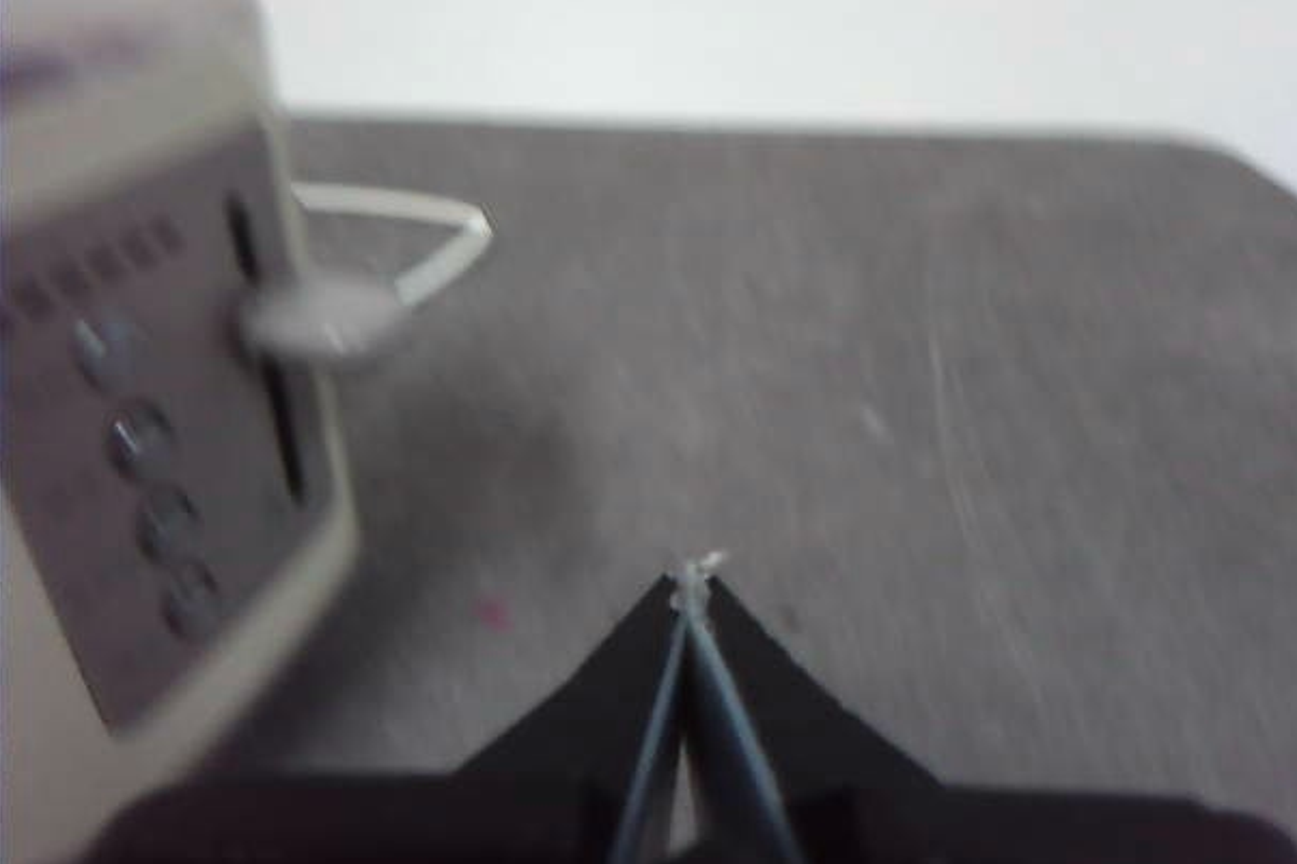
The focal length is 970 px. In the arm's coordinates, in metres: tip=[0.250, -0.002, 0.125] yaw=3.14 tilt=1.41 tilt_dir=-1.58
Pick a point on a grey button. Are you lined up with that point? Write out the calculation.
Grey button: pixel (192, 604)
Going straight down, the gripper lands: below the picture
Offset right in the picture ≈ -0.106 m
Offset up in the picture ≈ 0.056 m
Picture right, in the arm's axes = (cos(yaw), sin(yaw)) = (cos(3.14), sin(3.14)) = (-1.000, 0.002)
Picture up, in the arm's axes = (-sin(yaw), cos(yaw)) = (-0.002, -1.000)
Move = offset right × picture right + offset up × picture up = -0.106 × (-1.000, 0.002) + 0.056 × (-0.002, -1.000) = (0.106, -0.056) m
Goal = tip + move = (0.250, -0.002) + (0.106, -0.056) = (0.356, -0.058) m
Length of the move = √(0.106² + (-0.056)²) = 0.120 m
Lined up (within 0.02 m)? 0.120 ≥ 0.02, so no
